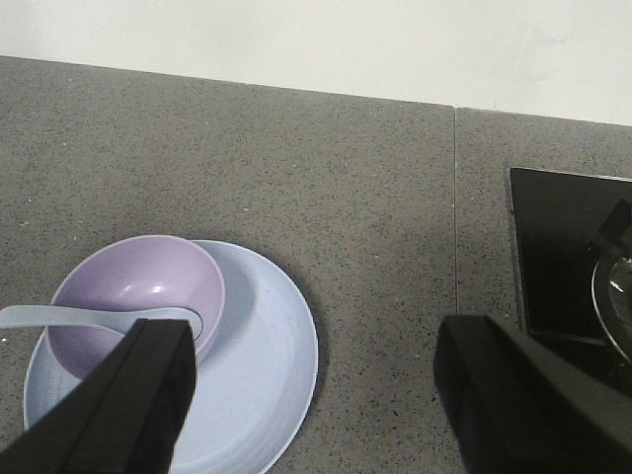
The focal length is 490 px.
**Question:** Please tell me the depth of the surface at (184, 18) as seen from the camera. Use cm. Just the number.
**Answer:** 59.1

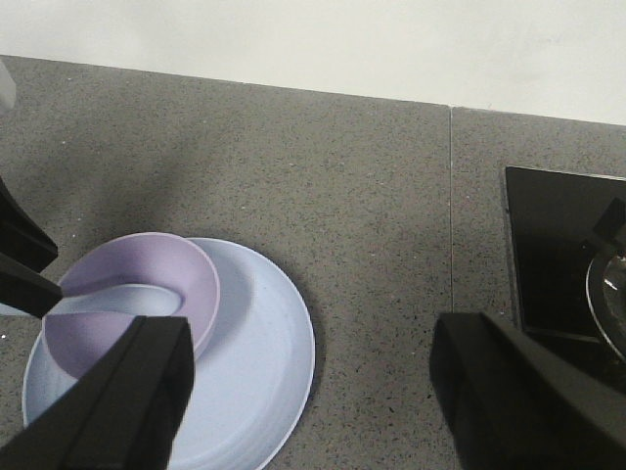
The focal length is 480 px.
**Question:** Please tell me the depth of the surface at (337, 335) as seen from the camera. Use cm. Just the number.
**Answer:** 41.8

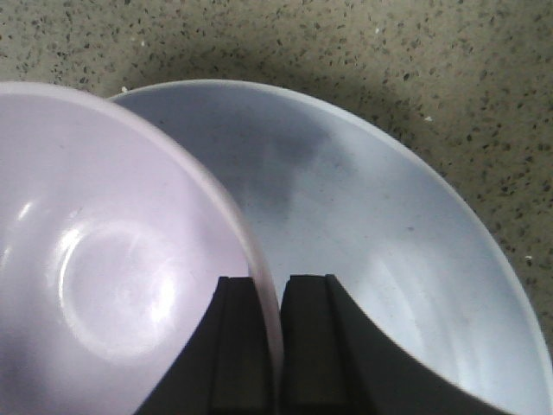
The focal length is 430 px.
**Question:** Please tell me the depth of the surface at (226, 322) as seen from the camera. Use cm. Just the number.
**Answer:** 9.2

